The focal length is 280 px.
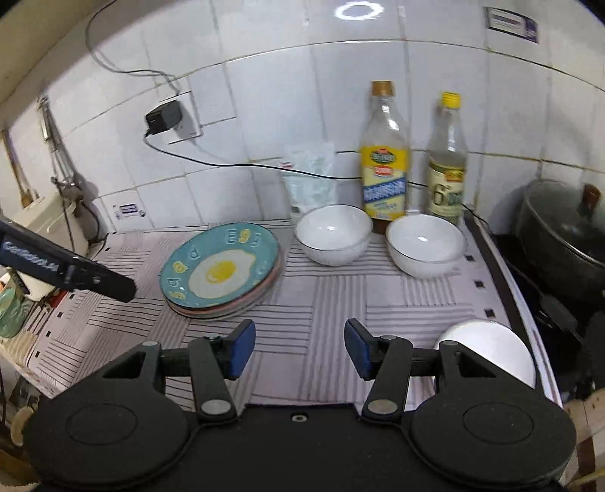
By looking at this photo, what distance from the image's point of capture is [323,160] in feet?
1.520

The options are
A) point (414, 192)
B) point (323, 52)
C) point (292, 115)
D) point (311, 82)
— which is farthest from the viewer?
point (414, 192)

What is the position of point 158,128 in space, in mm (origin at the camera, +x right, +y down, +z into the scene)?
(-241, -237, 405)

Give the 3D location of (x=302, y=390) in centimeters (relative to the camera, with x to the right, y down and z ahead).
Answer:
(0.7, 14.1, 29.3)

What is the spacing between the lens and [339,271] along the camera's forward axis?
43.3cm

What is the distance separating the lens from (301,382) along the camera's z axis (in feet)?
0.987

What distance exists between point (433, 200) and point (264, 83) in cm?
35.0

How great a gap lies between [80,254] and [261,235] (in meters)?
0.544

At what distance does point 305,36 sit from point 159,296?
1.668 ft

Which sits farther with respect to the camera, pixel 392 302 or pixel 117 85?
pixel 117 85

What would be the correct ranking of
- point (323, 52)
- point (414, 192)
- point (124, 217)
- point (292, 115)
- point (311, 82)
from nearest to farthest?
point (323, 52), point (311, 82), point (292, 115), point (414, 192), point (124, 217)

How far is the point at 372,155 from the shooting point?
403 millimetres

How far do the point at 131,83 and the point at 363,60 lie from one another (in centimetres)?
45.1

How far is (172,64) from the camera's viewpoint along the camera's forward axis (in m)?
0.384

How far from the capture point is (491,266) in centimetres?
37.8

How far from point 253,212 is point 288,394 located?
403 mm

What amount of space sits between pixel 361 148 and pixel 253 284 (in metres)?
0.268

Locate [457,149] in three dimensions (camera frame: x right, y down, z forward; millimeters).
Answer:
(249, -179, 356)

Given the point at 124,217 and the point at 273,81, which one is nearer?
the point at 273,81

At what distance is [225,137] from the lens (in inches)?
19.04

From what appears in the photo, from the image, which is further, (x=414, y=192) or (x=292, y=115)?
(x=414, y=192)

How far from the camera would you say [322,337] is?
34.5cm

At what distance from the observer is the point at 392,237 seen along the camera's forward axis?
1.320ft
